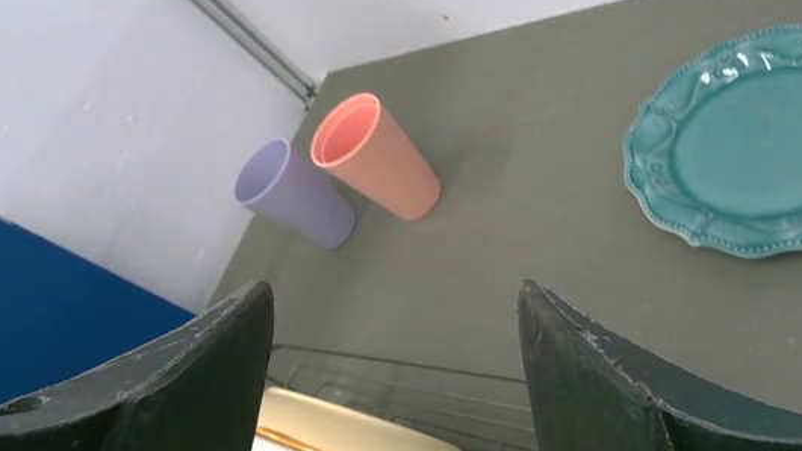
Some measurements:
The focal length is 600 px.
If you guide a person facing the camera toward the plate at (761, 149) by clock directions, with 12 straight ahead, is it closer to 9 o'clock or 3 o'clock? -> 9 o'clock
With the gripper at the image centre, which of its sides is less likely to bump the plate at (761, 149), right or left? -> left
